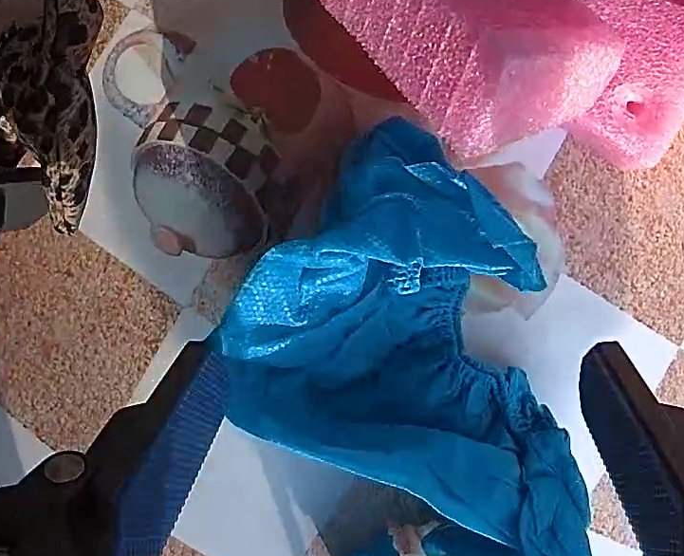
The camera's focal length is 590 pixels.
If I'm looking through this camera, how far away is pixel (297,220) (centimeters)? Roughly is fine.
15 centimeters.
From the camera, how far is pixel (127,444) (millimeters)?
87 millimeters.
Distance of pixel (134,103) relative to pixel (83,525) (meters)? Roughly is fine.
0.12 meters.
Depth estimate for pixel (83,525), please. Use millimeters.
74 millimeters.
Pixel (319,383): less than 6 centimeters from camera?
No.
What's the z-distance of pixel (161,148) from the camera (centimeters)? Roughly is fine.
16 centimeters.
